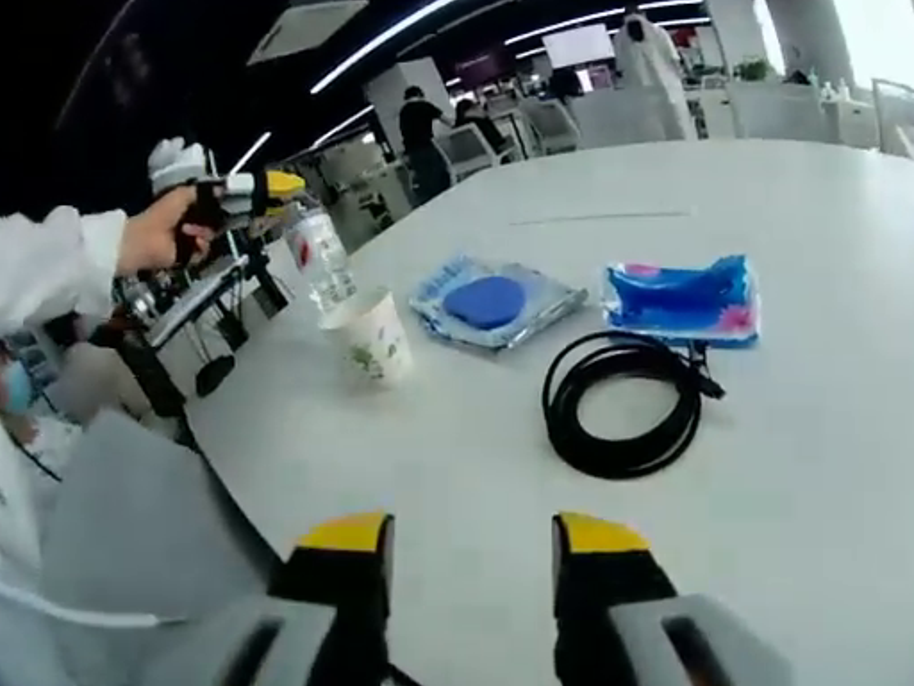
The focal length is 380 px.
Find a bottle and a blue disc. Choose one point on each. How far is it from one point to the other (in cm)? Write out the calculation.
Bottle: pixel (315, 259), depth ≈ 37.9 cm
Blue disc: pixel (488, 302), depth ≈ 39.4 cm
Offset across the image ≈ 19.5 cm
Depth offset = 39.4 − 37.9 = 1.5 cm
Total distance = √(offset across the image² + depth offset²) = √(19.5² + 1.5²) = 19.6 cm
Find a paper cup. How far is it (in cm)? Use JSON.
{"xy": [372, 338], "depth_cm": 32.5}
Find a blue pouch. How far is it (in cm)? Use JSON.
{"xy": [682, 299], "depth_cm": 27.4}
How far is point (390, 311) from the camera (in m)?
0.330
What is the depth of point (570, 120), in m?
2.176
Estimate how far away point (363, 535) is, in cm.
9.0
